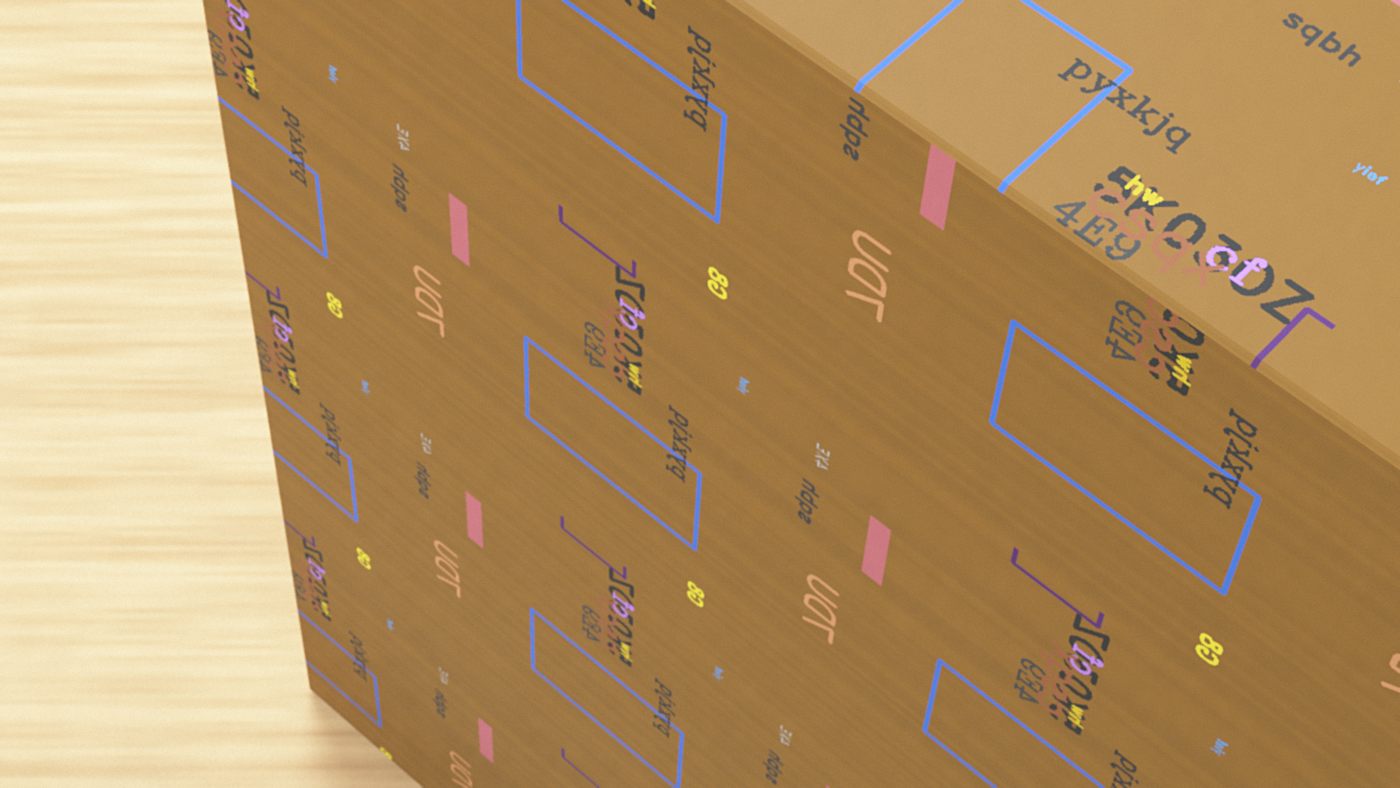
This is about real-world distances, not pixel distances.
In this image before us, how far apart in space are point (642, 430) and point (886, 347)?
0.224ft

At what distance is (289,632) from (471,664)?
0.095 m

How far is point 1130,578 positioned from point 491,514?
14.9cm

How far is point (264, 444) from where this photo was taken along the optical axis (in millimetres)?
616

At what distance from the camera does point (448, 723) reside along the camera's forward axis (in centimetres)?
53.5

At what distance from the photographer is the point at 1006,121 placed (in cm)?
30.7

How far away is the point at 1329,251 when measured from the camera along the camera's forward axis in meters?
0.298

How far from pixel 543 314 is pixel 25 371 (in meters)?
0.259

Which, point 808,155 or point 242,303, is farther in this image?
point 242,303

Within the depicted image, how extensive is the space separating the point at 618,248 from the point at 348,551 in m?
0.161

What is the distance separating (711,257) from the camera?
0.355m

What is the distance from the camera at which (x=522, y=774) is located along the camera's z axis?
1.717ft

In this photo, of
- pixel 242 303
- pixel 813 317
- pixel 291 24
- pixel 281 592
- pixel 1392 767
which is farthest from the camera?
pixel 242 303

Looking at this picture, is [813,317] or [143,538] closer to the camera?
[813,317]

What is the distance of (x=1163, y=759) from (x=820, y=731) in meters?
0.077

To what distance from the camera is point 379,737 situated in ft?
1.868

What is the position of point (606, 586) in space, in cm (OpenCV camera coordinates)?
(-1.4, 3.0, 44.2)

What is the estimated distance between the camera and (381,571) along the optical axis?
50.9cm

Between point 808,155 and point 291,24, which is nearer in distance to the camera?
point 808,155

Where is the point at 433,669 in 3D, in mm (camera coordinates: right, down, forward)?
(-49, 50, 522)

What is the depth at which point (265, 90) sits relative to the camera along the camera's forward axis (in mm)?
416

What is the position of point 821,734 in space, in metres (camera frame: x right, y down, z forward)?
(0.018, 0.050, 0.420)

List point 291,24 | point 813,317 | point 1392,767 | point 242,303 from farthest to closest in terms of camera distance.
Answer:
point 242,303 → point 291,24 → point 813,317 → point 1392,767
